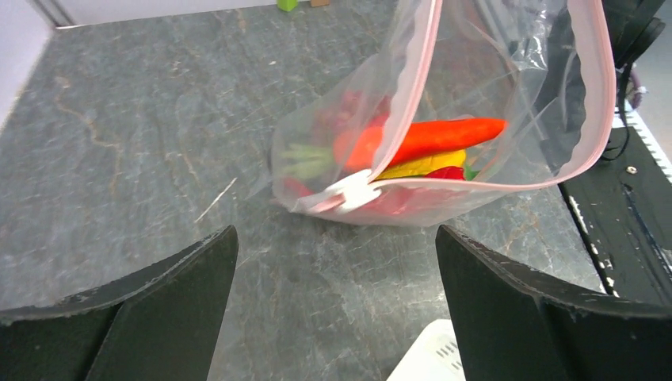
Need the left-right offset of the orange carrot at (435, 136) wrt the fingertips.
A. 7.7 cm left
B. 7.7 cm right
B. 7.7 cm right
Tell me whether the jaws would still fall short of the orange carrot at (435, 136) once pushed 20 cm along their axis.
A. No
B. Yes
A. No
